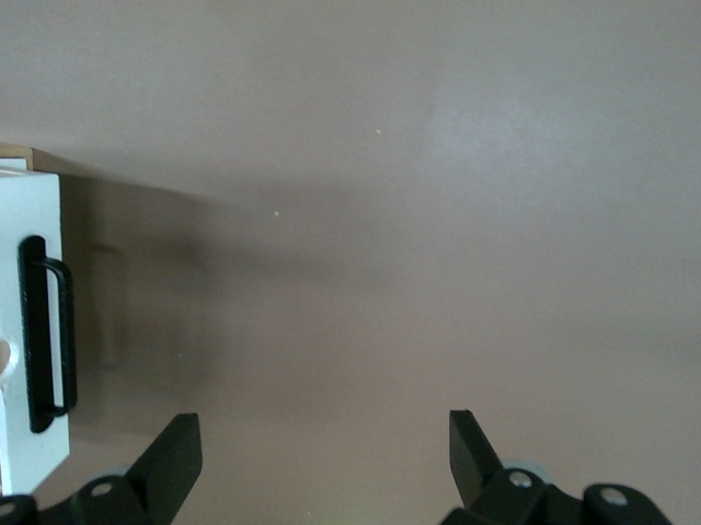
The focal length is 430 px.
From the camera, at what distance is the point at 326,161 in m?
0.49

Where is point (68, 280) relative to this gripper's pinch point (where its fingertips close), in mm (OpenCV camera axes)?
(-254, -45, 226)

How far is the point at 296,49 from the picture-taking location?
46.3 cm

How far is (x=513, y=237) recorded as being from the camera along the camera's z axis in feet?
1.63

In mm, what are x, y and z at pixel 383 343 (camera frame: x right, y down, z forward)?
(39, 102, 542)

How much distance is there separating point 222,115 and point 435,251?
11.57 inches

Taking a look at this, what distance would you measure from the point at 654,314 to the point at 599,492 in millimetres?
510

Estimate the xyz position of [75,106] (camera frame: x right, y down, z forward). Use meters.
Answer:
(-0.327, -0.186, 0.493)

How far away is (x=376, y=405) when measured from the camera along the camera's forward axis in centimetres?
56.5

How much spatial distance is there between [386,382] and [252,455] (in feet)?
0.74

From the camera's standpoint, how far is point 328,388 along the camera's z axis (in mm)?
564

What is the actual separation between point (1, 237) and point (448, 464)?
56.6 centimetres

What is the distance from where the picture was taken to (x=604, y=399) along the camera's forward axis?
21.21 inches

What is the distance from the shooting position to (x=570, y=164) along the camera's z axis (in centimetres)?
47.2

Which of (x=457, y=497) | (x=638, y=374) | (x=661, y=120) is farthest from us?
(x=457, y=497)

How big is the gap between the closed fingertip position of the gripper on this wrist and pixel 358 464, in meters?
0.48

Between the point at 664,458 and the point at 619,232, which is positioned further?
the point at 664,458

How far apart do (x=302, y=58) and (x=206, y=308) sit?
32.6cm

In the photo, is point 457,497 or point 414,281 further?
point 457,497

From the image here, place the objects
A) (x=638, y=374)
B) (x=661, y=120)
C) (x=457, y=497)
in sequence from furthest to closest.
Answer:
1. (x=457, y=497)
2. (x=638, y=374)
3. (x=661, y=120)

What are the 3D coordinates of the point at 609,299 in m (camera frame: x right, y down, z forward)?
(0.308, 0.042, 0.506)

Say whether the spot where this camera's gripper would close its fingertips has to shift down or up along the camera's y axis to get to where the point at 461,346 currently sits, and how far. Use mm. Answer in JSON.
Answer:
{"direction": "down", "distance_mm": 44}

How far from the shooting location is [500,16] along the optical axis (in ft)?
1.45

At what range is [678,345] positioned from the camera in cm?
51.4

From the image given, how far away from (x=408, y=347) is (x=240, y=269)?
9.19 inches

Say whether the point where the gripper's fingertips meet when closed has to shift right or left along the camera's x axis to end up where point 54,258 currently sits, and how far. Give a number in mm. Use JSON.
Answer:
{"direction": "left", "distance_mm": 261}
